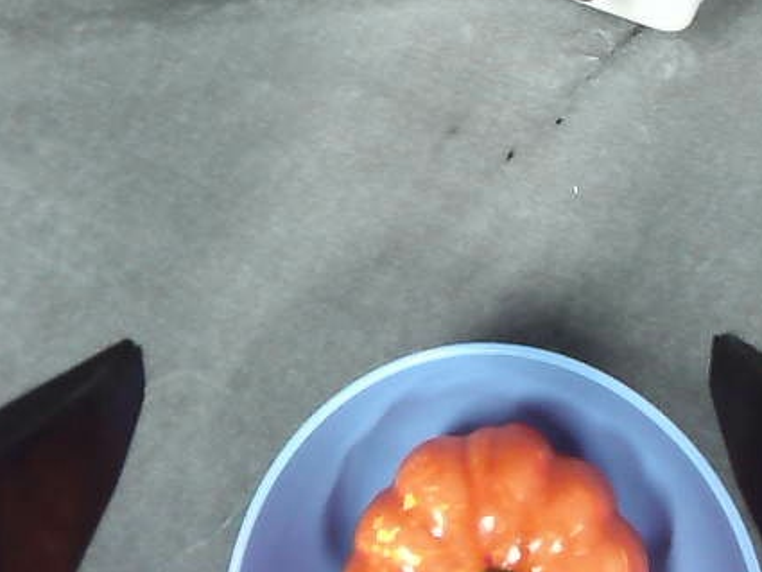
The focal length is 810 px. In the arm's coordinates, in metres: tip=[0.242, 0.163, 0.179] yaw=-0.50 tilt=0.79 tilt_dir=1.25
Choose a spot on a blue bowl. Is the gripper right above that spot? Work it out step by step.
Blue bowl: at (343, 458)
Where the gripper would land: (493, 431)
Gap right in the image ≈ -0.046 m
Gap up in the image ≈ -0.006 m
Image right, in the arm's axes = (cos(yaw), sin(yaw)) = (cos(-0.50), sin(-0.50)) = (0.878, -0.479)
Image up, in the arm's axes = (-sin(yaw), cos(yaw)) = (0.479, 0.878)
Move = gap right * image right + gap up * image up = -0.046 * (0.878, -0.479) + (-0.006) * (0.479, 0.878) = (-0.043, 0.017) m
New position = tip + move = (0.242, 0.163) + (-0.043, 0.017) = (0.199, 0.180) m
Distance to move = sqrt((-0.043)^2 + 0.017^2) = 0.046 m
Lined up (within 0.02 m)? 0.046 >= 0.02, so no
